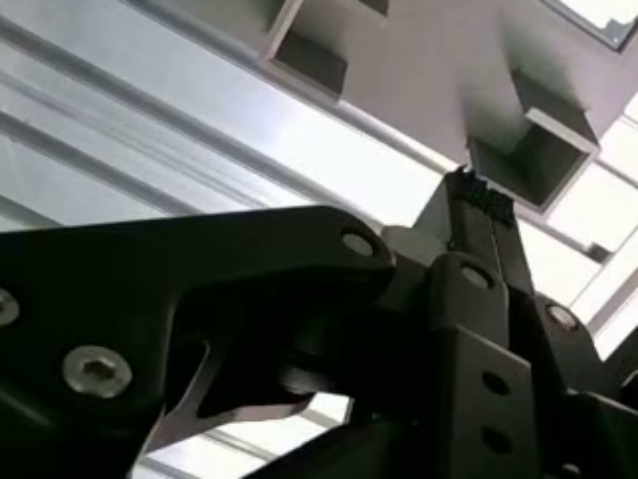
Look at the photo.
Length of the straight line joining the surface at (145, 244) and the surface at (530, 111)?
Answer: About 21.4 cm
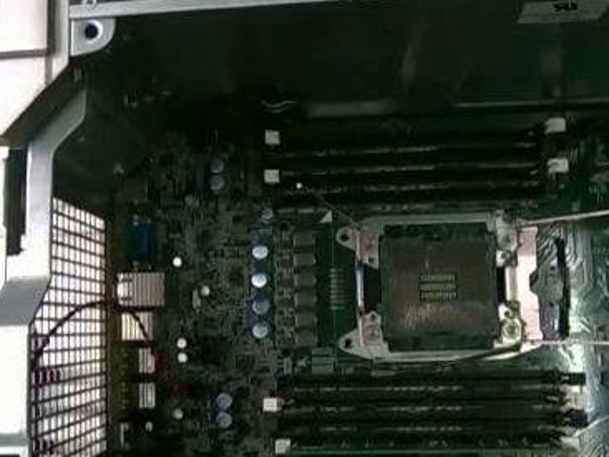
Length of the straight line joining the surface at (414, 374) and the surface at (68, 90)?
Answer: About 21.4 cm
